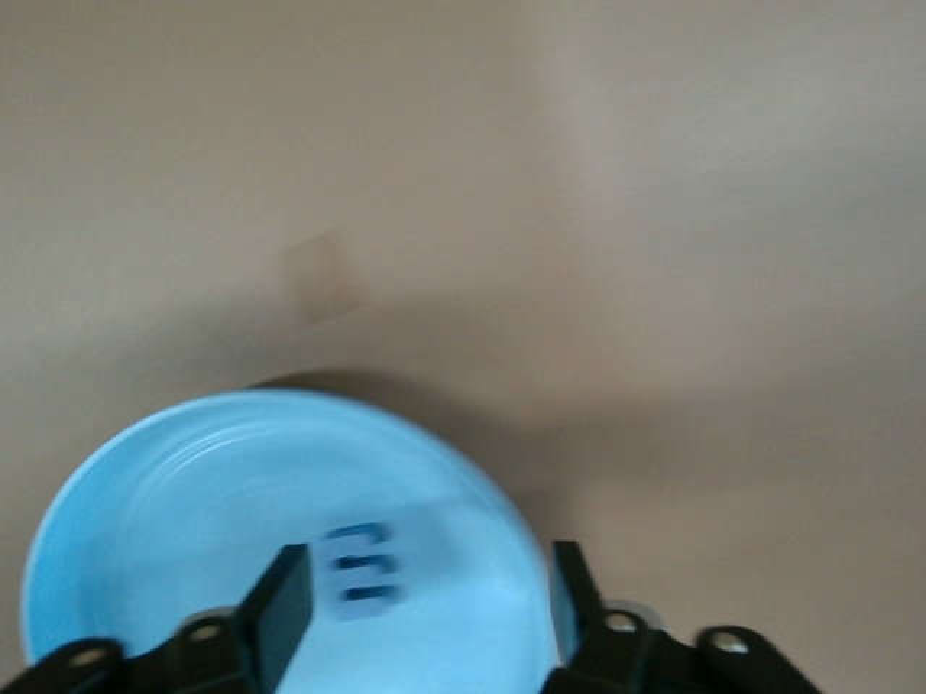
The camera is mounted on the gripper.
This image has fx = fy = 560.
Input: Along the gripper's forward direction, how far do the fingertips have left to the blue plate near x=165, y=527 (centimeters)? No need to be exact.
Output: That'd be 5 centimeters.
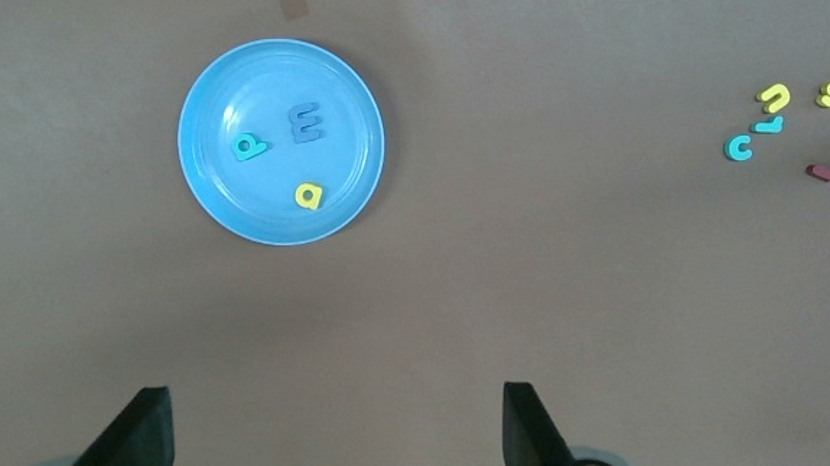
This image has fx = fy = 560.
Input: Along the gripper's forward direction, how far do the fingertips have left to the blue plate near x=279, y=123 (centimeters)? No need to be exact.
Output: That'd be 39 centimeters.
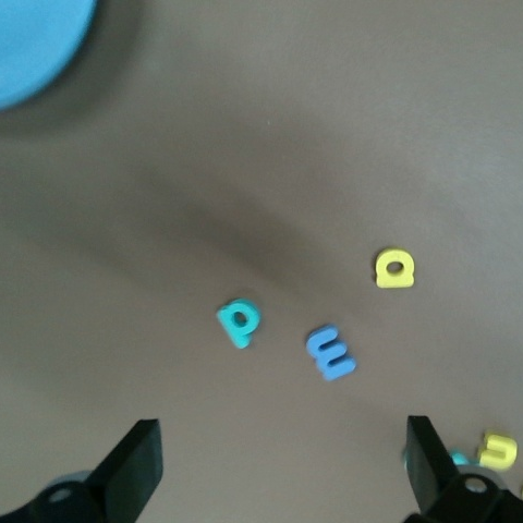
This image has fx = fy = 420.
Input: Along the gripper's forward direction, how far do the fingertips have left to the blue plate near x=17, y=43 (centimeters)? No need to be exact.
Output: That'd be 10 centimeters.
